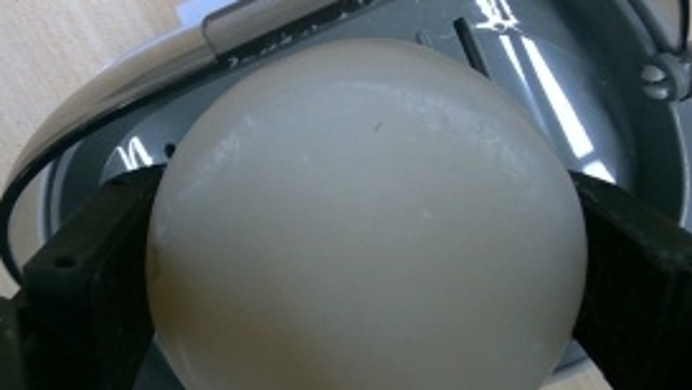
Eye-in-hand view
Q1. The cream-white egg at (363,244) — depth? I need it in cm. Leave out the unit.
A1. 7.6

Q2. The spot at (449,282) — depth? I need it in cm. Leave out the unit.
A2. 7.9

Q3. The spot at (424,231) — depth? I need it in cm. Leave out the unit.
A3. 7.6

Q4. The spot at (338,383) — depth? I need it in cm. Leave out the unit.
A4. 8.3

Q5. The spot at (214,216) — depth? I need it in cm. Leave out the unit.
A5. 7.5

